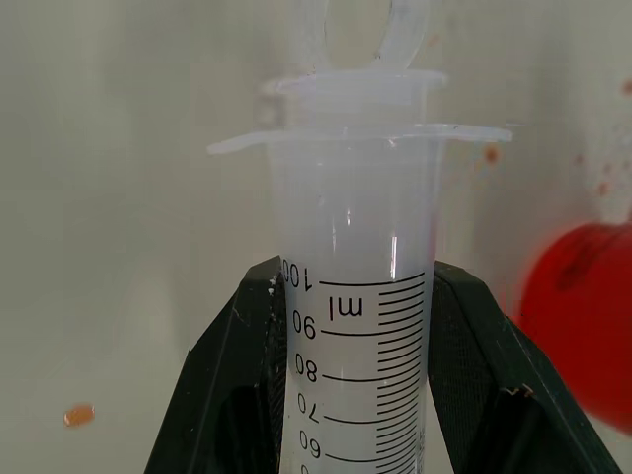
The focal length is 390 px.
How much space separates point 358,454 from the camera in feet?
0.292

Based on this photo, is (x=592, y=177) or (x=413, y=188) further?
(x=592, y=177)

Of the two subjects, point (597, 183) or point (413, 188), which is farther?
point (597, 183)

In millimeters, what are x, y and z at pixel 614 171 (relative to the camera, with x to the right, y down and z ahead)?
(159, -36, 204)

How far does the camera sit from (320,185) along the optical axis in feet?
0.252

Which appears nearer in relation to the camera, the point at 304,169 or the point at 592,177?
the point at 304,169

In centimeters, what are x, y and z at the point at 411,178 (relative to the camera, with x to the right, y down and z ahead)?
(1.9, -1.2, 7.7)

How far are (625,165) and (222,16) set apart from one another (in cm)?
22.0

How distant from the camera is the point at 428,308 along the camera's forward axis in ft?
0.278

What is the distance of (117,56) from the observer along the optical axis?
0.104m

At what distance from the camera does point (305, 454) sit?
94 millimetres

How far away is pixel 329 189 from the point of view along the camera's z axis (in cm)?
7.6

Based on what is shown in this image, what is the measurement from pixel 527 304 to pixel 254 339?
152 millimetres

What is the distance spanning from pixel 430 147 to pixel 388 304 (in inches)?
2.10

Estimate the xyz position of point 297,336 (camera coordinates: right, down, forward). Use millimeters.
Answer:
(-4, 22, 87)

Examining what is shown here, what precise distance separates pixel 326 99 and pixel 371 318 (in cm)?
4.6

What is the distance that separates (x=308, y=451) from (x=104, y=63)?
11.3cm

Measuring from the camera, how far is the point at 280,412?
77mm

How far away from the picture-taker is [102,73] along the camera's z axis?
4.07 inches

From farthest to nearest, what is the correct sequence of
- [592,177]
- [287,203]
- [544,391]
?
1. [592,177]
2. [287,203]
3. [544,391]

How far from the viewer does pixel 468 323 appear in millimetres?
70

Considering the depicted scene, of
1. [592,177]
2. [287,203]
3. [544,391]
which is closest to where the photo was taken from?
[544,391]

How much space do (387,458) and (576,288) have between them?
0.113 m
